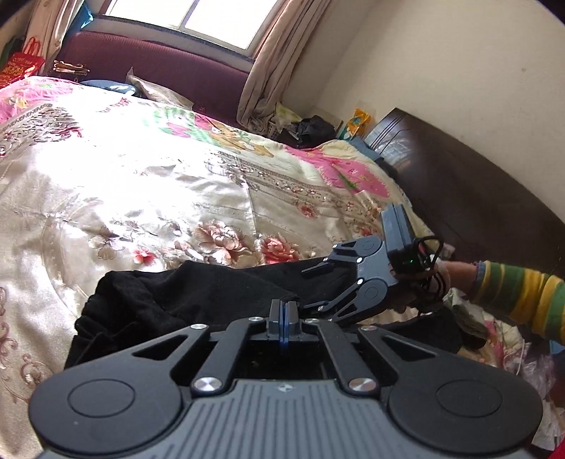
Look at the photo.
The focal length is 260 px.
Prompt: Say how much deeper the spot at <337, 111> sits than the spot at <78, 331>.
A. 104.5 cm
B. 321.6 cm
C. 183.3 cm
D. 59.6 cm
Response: C. 183.3 cm

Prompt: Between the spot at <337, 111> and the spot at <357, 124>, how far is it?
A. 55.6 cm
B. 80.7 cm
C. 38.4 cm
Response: C. 38.4 cm

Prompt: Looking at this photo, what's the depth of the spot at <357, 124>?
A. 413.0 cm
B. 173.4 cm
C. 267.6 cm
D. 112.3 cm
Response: B. 173.4 cm

